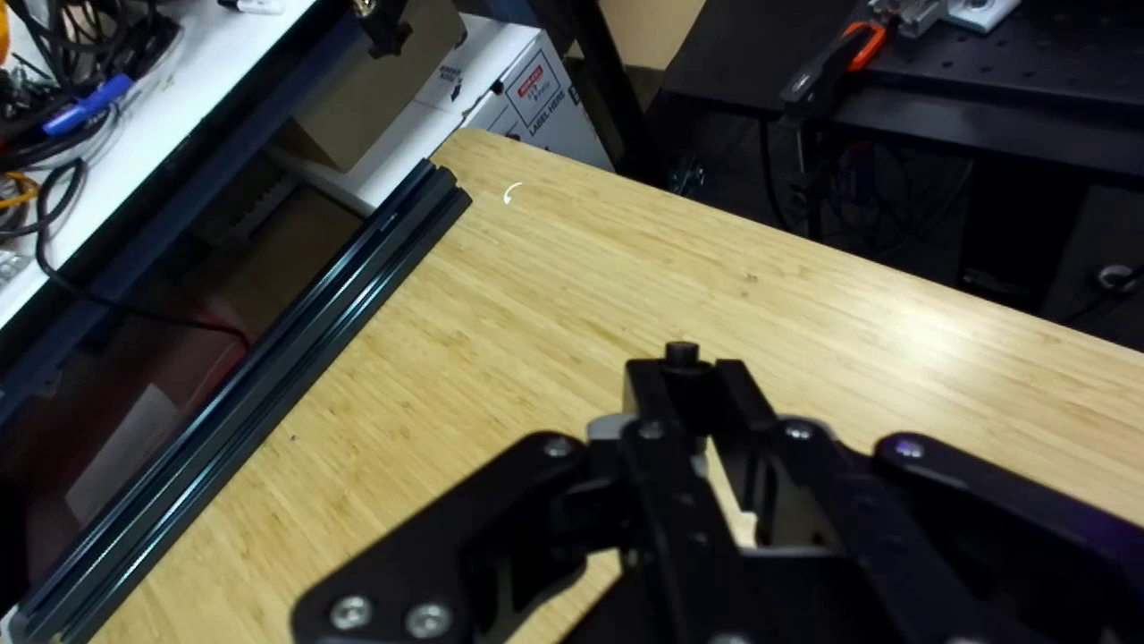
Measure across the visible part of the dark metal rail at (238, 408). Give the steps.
Actual size ≈ 5.5 cm
Endpoints: (219, 392), (268, 435)
Apparent size = √((268 - 219)² + (435 - 392)²) = 65 px
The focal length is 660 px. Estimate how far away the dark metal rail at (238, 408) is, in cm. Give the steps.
Distance from the camera = focal length · actual size / apparent size = 660 · 5.5 / 65 = 55.8 cm
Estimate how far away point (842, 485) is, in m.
0.10
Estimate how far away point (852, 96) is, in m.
0.51
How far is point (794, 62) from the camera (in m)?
0.55
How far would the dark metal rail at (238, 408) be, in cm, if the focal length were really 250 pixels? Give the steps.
Distance from the camera = focal length · actual size / apparent size = 250 · 5.5 / 65 = 21.2 cm
